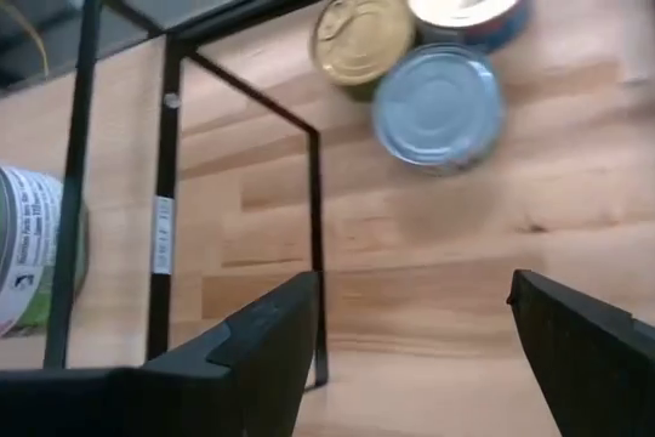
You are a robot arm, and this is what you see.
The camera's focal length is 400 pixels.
Operator: how far to the pale-blue tin seen at x=437, y=105 from gripper tips in each direction
Robot: The gripper-frame move from the fingertips to the pale-blue tin seen at x=437, y=105 is 2.4 centimeters right, 3.6 centimeters up and 16.9 centimeters forward.
Operator: how far to the gold tin seen at x=362, y=39 from gripper tips in each direction
Robot: The gripper-frame move from the fingertips to the gold tin seen at x=362, y=39 is 2.7 centimeters left, 7.9 centimeters up and 22.3 centimeters forward.
